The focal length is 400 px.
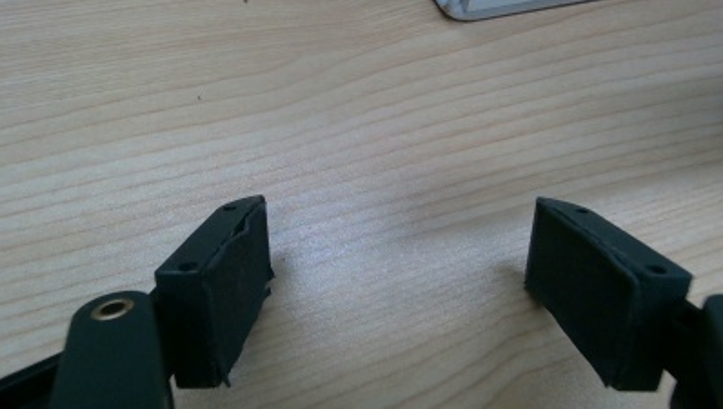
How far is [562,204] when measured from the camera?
86 mm

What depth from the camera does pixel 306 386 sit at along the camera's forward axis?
9.3cm

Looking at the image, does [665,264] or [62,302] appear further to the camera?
[62,302]

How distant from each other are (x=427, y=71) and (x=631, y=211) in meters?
0.080

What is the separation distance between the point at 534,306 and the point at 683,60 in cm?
11.9

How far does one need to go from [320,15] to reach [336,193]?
8.5 cm

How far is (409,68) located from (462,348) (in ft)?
0.321

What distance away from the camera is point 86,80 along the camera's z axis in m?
0.142

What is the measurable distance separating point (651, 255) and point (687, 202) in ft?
0.228

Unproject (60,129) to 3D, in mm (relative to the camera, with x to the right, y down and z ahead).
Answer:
(-101, -25, 131)

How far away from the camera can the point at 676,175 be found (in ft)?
0.401

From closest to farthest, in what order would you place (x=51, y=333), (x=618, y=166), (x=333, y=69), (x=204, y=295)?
1. (x=204, y=295)
2. (x=51, y=333)
3. (x=618, y=166)
4. (x=333, y=69)

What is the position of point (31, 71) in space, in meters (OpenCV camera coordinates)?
(-0.122, -0.049, 0.144)

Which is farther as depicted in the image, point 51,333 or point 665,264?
point 51,333

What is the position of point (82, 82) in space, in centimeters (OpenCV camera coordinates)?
(-10.1, -4.4, 14.1)

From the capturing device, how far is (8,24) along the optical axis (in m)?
0.156

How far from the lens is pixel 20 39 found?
5.99 inches

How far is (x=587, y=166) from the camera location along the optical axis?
12.4 cm

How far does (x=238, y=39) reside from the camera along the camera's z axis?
0.152 metres

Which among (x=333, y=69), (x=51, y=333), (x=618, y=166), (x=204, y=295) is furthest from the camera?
(x=333, y=69)

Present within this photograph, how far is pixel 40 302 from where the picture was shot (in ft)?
0.337
